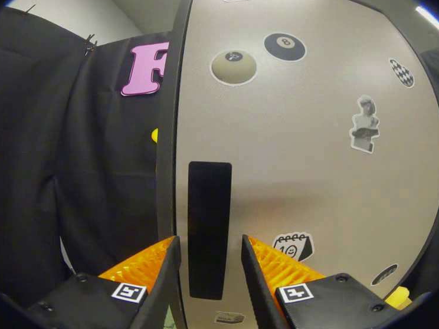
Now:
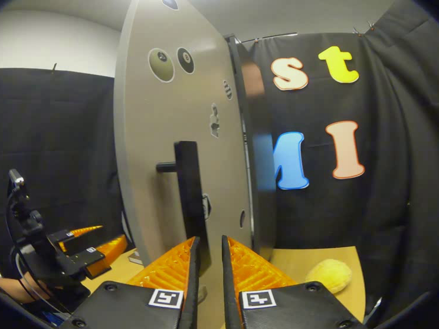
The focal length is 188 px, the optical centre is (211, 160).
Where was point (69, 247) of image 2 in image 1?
moved
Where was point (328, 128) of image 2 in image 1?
hidden
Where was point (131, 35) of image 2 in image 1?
moved
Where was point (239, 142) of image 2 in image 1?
hidden
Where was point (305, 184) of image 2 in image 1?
hidden
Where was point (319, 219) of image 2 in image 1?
hidden
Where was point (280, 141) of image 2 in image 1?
hidden
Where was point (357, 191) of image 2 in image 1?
hidden
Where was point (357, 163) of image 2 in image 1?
hidden
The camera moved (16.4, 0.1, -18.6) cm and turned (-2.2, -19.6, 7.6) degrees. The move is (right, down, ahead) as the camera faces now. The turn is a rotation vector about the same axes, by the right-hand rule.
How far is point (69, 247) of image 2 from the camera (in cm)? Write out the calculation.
Same point in image 1: it moved, so can't triangulate
Depth: about 21.7 cm
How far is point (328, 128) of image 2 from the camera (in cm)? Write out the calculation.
Same point in image 1: hidden, so can't triangulate
Depth: about 75.2 cm
